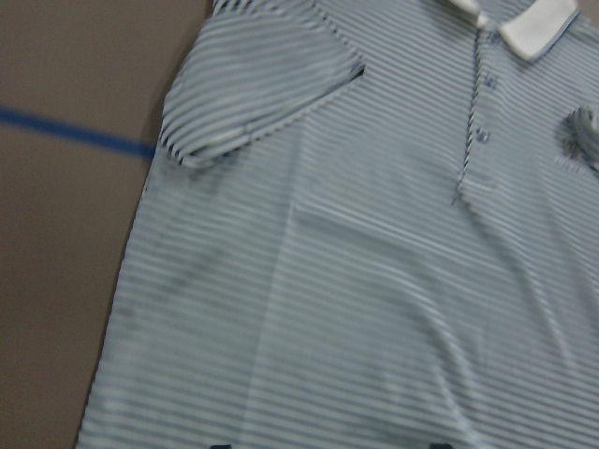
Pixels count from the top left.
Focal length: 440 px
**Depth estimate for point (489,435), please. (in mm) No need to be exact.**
283 mm

